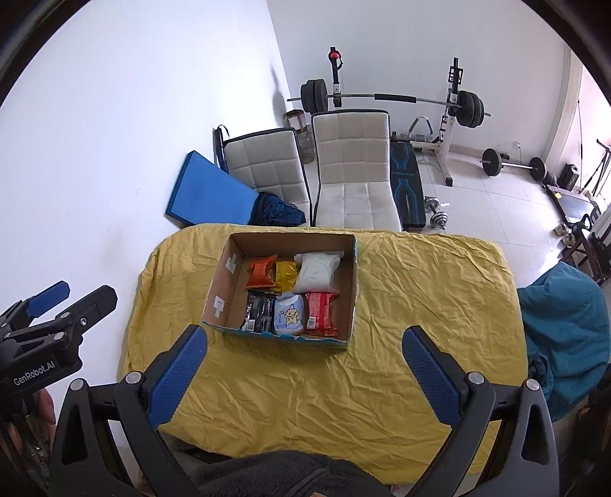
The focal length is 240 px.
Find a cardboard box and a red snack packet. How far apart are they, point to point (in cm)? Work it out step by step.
Cardboard box: at (225, 299), depth ≈ 57.9 cm
Red snack packet: at (262, 268), depth ≈ 58.3 cm
Gap across the image ≈ 12.6 cm
Depth gap = 58.3 - 57.9 = 0.4 cm
Distance = √(gap across the image² + depth gap²) = √(12.6² + 0.4²) = 12.6 cm
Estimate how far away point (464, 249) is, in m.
0.561
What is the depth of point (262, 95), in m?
1.313
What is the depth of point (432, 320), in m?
0.491
